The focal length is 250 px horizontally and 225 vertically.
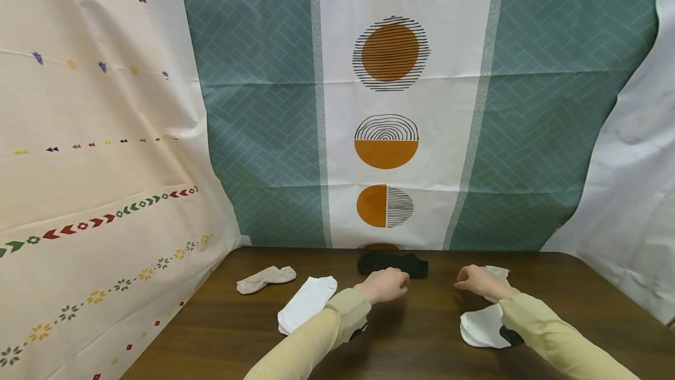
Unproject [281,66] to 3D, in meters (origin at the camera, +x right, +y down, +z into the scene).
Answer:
(-0.129, -0.299, 0.538)

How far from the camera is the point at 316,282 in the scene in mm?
618

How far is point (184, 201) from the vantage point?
1.961 ft

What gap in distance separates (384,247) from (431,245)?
0.444 ft

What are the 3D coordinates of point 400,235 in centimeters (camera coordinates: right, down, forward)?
(17.1, 14.3, 71.2)

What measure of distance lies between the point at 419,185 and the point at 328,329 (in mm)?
411

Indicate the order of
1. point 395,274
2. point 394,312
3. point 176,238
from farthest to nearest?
1. point 176,238
2. point 394,312
3. point 395,274

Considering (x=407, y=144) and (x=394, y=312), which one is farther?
(x=407, y=144)

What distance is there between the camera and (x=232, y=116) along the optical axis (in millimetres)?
572

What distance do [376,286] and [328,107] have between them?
1.487 ft

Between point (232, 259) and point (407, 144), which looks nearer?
point (407, 144)

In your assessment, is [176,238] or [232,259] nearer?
[176,238]

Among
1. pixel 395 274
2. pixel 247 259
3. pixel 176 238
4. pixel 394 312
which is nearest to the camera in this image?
pixel 395 274

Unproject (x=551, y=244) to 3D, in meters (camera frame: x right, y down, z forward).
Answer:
(0.572, 0.162, 0.675)

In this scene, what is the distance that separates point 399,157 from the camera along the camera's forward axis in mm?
606

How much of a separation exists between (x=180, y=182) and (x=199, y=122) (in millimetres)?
161

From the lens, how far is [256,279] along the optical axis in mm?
630

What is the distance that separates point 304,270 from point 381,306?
0.226 m

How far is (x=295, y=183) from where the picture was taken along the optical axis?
25.45 inches

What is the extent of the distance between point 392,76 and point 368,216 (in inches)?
15.28

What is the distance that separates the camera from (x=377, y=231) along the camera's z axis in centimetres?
71.3

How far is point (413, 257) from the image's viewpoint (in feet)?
2.207

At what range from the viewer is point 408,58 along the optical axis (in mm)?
514
